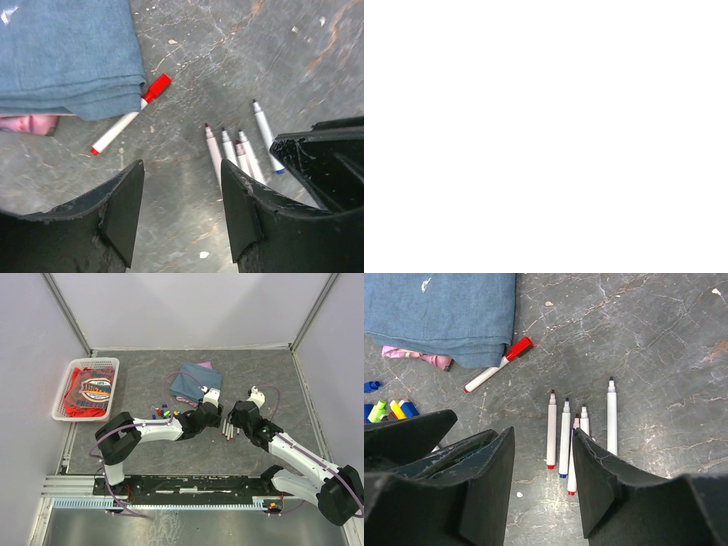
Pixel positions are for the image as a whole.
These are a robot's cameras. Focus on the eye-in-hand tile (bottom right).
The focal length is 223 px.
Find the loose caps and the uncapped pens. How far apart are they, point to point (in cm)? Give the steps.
Loose caps: pixel (397, 410), depth ≈ 31.1 cm
Uncapped pens: pixel (564, 438), depth ≈ 24.0 cm
Difference in the image plane ≈ 23.2 cm
Depth difference = 31.1 - 24.0 = 7.1 cm
Distance = √(difference in the image plane² + depth difference²) = √(23.2² + 7.1²) = 24.3 cm
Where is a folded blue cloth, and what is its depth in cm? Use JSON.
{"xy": [443, 313], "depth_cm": 25.3}
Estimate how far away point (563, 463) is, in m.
0.240
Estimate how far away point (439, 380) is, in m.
0.302
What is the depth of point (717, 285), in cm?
20.1
